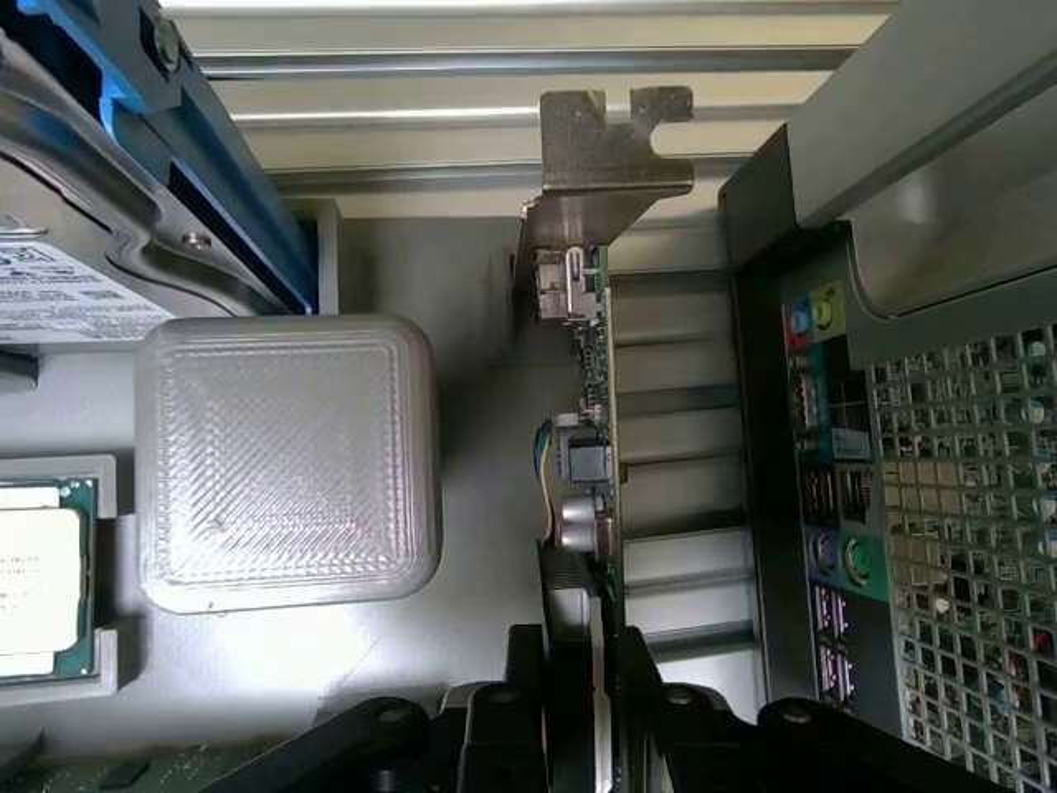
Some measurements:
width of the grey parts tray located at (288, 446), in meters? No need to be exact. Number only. 0.03
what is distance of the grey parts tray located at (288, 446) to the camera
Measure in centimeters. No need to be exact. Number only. 6
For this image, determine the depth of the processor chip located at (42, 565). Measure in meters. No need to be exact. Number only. 0.17
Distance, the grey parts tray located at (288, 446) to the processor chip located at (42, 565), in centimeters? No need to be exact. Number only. 16
